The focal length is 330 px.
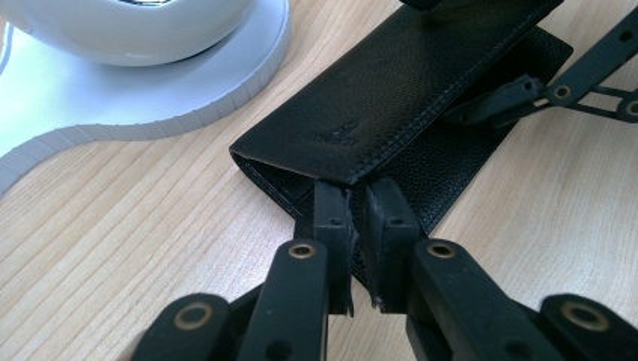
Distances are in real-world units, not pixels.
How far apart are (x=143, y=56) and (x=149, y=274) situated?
0.330 ft

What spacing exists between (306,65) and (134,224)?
131 mm

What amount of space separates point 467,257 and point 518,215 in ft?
0.386

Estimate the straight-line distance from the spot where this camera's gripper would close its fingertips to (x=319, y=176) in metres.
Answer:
0.020

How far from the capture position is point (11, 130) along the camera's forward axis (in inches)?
6.56

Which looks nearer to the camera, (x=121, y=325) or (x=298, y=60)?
(x=121, y=325)

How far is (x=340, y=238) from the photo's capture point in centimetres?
7.8

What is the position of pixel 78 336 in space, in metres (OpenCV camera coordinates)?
(-0.104, 0.068, 0.141)

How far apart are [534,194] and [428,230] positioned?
6.6cm

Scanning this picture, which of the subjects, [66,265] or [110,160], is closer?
[66,265]

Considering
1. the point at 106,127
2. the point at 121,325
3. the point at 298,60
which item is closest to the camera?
the point at 121,325

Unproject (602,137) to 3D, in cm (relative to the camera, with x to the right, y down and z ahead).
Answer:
(16.0, -2.4, 18.2)

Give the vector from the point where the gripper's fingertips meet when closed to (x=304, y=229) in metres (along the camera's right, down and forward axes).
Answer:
(-0.014, 0.006, -0.024)

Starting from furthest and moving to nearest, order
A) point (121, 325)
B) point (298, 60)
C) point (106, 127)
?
1. point (298, 60)
2. point (106, 127)
3. point (121, 325)

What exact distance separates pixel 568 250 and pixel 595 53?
9.4cm

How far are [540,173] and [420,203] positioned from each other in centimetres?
7.2

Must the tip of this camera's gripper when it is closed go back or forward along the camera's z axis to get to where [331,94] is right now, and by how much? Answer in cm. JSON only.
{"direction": "forward", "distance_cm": 4.2}

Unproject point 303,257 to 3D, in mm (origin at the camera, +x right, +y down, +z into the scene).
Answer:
(-3, 17, 70)

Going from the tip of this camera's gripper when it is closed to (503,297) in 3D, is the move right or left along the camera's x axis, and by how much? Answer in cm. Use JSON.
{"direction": "right", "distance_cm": 2.3}

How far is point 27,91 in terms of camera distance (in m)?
0.177

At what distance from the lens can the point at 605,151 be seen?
0.587 ft

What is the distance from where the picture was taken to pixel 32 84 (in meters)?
0.179

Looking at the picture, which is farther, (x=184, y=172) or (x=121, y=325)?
(x=184, y=172)

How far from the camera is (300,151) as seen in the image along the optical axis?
119 mm

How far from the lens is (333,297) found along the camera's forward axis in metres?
0.079

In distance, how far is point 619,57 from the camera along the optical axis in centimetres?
11.2

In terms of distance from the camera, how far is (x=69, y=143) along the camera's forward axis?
0.575ft
